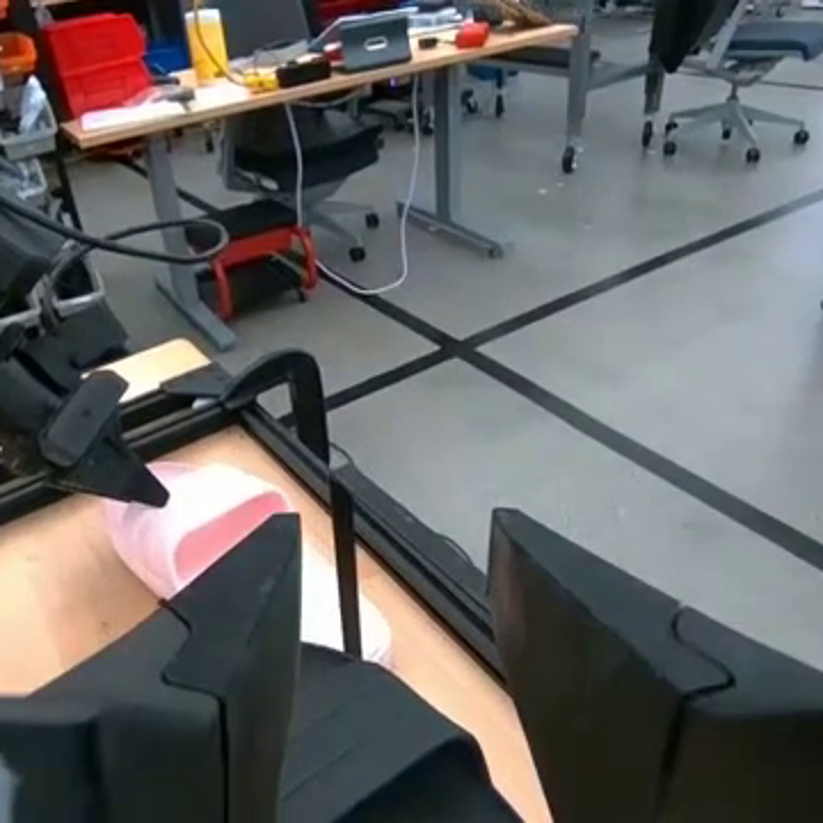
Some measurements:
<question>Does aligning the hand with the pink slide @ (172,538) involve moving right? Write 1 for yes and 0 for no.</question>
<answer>0</answer>
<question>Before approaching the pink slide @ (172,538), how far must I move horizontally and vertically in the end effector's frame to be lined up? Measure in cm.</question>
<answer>left by 10.8, down by 18.8</answer>
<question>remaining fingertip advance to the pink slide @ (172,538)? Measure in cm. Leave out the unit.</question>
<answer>32.8</answer>
